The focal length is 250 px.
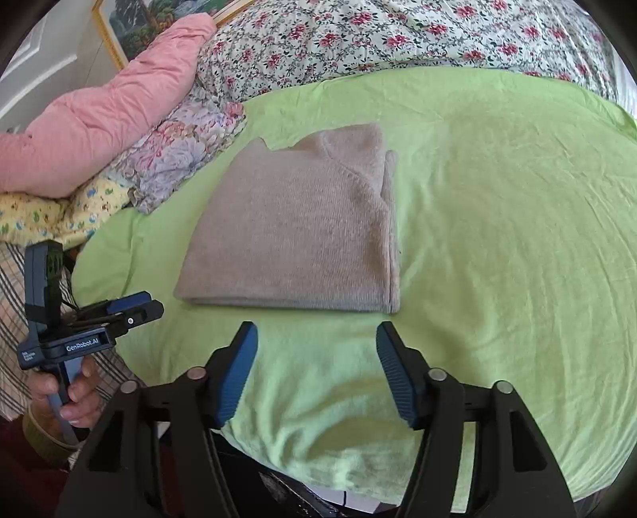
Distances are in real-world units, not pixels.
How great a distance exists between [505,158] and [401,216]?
180mm

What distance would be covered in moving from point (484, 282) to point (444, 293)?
0.108 ft

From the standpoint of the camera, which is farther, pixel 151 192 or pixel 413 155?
pixel 151 192

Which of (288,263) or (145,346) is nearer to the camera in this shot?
(288,263)

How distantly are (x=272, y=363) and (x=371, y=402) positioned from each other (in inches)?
3.31

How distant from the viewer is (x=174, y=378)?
0.219 meters

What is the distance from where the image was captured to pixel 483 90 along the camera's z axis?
341 millimetres

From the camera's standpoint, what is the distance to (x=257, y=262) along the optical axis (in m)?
0.209

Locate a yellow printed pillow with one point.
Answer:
[43,215]

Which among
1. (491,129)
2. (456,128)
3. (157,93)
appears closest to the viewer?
(491,129)

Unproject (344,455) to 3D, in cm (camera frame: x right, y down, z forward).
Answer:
(1.9, 13.2, 12.9)

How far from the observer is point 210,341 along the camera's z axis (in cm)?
21.9

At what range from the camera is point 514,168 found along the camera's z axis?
21.1 centimetres

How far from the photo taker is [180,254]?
34.2 cm

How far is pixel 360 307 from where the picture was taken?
0.176 metres

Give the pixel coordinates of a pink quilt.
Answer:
[99,111]

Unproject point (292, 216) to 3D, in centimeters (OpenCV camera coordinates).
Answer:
(-2.1, -4.1, 21.6)

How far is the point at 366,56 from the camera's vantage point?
42.2cm

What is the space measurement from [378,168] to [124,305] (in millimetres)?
323
